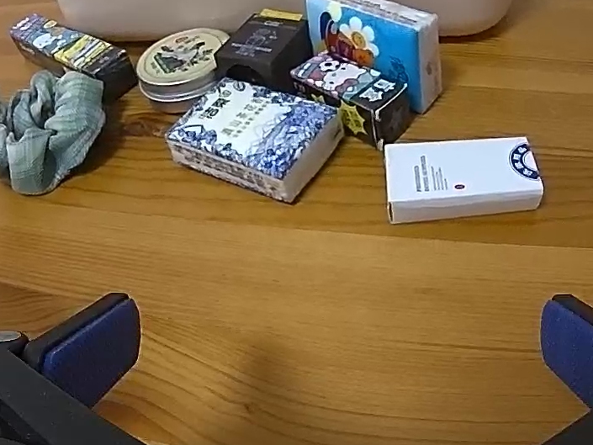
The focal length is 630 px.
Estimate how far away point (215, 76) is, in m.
0.304
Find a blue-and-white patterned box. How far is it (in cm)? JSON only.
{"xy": [257, 137], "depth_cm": 25.7}
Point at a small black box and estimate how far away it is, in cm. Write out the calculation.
Location: (266, 49)
Opposite edges: (228, 39), (309, 58)
Apparent span = √((309 − 228)² + (58 − 39)²) = 83 px
Actual span ≈ 4.1 cm
Depth = focal length × actual span / apparent span = 630 × 4.1 / 83 = 31.1 cm
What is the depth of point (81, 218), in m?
0.265
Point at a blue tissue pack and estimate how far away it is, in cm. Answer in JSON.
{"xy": [379, 45], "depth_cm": 27.8}
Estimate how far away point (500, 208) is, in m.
0.238
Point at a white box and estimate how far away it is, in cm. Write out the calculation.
Location: (463, 179)
Opposite edges: (385, 184), (537, 169)
Apparent span = √((537 − 385)² + (184 − 169)²) = 153 px
Actual span ≈ 6.0 cm
Depth = focal length × actual span / apparent span = 630 × 6.0 / 153 = 24.7 cm
